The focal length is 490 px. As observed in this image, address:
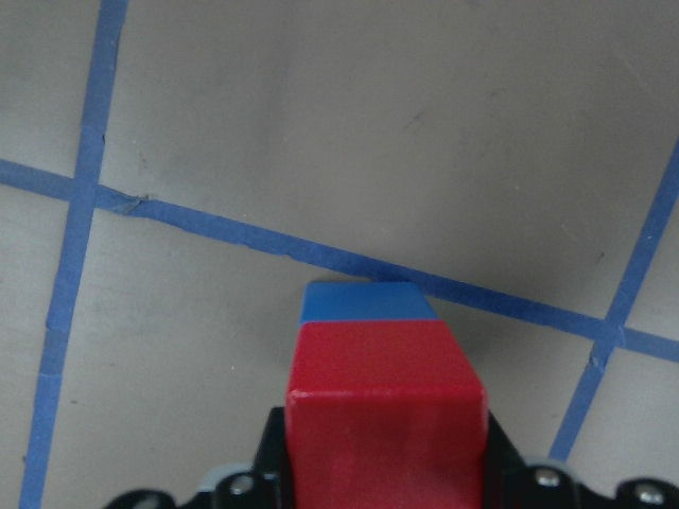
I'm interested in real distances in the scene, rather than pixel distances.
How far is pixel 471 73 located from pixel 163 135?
12.5 cm

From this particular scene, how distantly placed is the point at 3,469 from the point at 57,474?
0.082 ft

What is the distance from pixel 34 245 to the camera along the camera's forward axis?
0.20 metres

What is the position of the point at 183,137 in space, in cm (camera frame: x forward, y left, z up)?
(19.8, 6.4, 4.7)

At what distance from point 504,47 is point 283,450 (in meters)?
0.17

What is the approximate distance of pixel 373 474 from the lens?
0.406ft

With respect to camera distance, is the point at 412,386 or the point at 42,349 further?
the point at 42,349

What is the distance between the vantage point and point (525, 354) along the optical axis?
0.22 m

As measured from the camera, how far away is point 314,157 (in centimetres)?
20.2

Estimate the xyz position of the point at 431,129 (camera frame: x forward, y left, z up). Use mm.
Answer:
(201, -36, 51)

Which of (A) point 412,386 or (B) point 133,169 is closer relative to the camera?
(A) point 412,386

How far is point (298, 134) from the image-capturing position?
0.654 feet

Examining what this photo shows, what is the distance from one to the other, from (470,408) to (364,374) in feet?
0.09

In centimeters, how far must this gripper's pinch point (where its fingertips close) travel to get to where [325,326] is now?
3.8

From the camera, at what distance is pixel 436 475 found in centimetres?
12.5

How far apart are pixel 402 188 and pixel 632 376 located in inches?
5.55

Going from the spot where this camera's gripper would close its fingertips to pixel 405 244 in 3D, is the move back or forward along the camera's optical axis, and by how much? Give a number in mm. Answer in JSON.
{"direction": "forward", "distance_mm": 51}

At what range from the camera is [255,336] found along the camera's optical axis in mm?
218

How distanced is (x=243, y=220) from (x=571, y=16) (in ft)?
0.51

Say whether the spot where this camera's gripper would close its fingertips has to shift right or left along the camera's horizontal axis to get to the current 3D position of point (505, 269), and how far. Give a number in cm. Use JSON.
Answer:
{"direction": "right", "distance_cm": 6.0}

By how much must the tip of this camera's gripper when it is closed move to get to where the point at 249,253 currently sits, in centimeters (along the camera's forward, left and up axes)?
(4.9, 5.1, 5.8)

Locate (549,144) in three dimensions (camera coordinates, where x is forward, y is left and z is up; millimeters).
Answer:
(204, -86, 45)

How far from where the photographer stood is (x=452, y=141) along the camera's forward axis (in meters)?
0.20

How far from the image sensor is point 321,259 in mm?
211
